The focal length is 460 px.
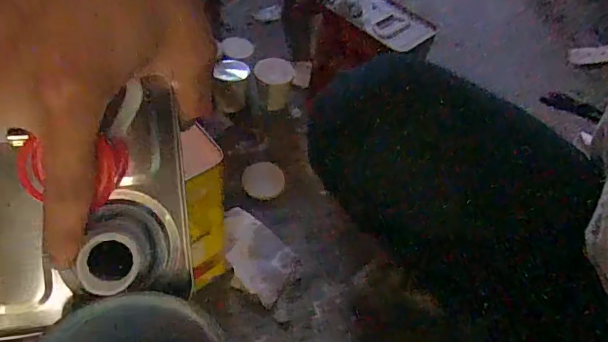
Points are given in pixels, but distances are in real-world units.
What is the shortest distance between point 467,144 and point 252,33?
0.544 meters

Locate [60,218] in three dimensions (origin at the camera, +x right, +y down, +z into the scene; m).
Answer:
(-0.107, 0.021, 0.191)

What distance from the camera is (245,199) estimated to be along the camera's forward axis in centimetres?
77.2

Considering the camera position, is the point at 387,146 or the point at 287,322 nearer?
the point at 287,322

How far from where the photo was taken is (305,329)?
65.9 cm

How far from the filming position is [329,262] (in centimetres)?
73.0

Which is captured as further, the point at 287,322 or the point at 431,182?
the point at 431,182

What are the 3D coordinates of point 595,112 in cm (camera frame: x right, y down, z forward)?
(38.8, -7.9, 65.1)

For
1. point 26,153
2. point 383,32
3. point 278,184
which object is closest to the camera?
point 26,153

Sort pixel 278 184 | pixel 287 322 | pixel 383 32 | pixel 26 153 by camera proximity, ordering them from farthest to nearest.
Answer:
pixel 278 184, pixel 383 32, pixel 287 322, pixel 26 153

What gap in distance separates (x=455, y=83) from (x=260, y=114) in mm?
351

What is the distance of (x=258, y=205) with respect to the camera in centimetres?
77.4

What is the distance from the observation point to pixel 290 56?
1132 millimetres

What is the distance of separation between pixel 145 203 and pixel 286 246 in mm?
526

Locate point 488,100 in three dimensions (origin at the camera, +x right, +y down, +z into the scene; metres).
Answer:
(0.285, -0.109, 0.744)

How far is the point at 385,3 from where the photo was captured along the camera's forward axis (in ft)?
2.505

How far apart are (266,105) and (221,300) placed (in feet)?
1.296

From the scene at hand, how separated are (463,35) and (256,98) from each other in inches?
14.69

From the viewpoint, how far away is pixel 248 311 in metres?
0.657

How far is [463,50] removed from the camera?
72.5 cm

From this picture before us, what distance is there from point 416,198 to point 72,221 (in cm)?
63.6

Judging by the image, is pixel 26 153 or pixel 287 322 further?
pixel 287 322

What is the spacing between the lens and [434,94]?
29.52 inches
